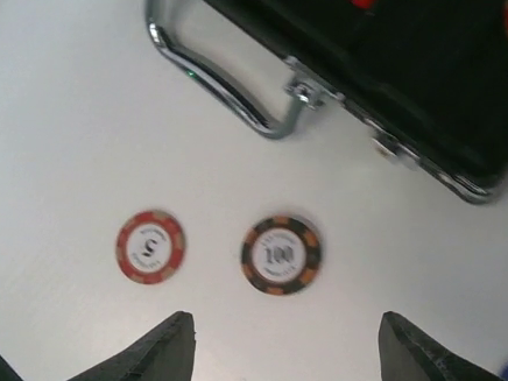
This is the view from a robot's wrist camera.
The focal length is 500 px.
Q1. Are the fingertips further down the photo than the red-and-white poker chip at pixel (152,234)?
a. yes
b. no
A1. a

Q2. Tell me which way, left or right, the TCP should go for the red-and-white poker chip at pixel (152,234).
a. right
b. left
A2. b

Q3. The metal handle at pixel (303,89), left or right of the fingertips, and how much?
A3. Right by 0.7 cm.

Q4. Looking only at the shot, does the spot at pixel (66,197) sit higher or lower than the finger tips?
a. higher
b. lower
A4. a

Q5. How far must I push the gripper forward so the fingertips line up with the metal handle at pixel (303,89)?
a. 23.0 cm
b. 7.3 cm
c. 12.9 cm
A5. c

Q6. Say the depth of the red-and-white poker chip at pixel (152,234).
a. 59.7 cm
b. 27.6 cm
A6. b

